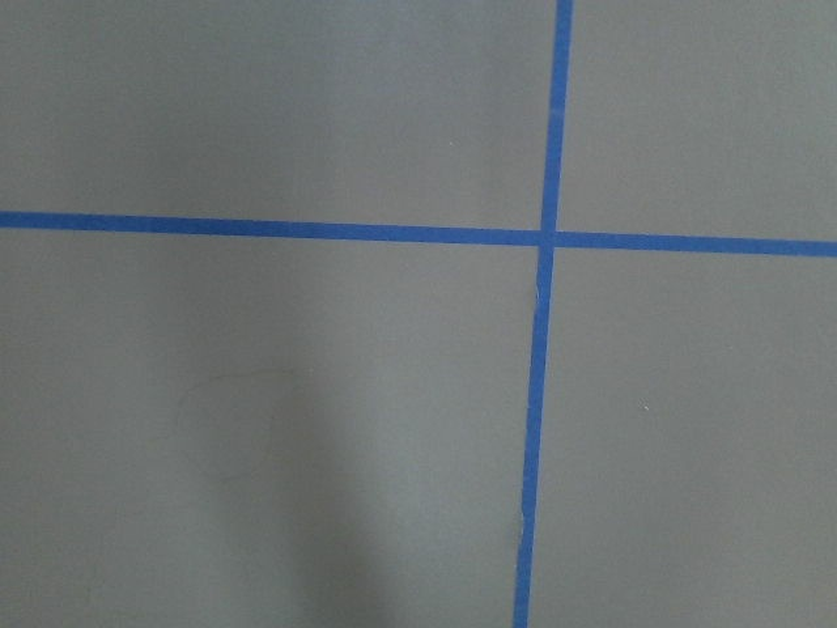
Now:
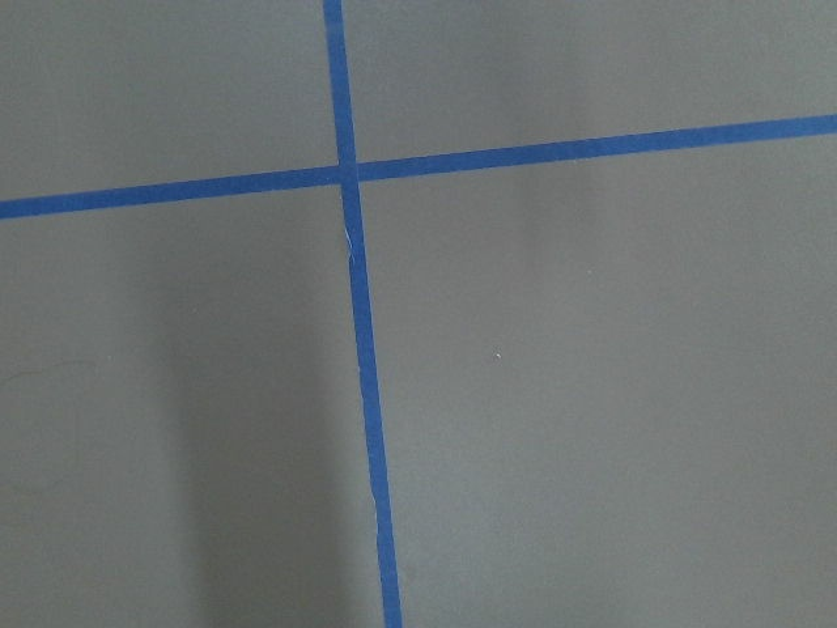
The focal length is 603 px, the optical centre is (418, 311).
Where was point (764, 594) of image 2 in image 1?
[796, 592]
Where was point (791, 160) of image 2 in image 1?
out of view
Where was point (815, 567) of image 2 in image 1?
out of view
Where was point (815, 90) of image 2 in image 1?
out of view
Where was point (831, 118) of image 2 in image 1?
out of view
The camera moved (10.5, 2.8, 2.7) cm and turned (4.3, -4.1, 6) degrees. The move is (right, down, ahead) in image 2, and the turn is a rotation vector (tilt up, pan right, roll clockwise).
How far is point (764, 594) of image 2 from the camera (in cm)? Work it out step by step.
Match in image 1: (796, 592)
Lens distortion: small
Corrected for the turn = (796, 592) rotated by (-4.3, 4.1, -6) degrees = (908, 618)
Disparity in x = 908 − 764 = 144 px
Pixels from centre = 908 − 418 = 490 px
Depth = (focal length × move right − pixels from centre × move ahead) ÷ disparity = (603 × 10.5 − 490 × 2.7) ÷ 144 = (6331.5 − 1323) ÷ 144 = 5008.5 ÷ 144 = 34.8 cm
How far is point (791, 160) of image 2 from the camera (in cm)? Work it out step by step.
Match in image 1: out of view, so can't triangulate
Depth by eye ≈ 33.3 cm
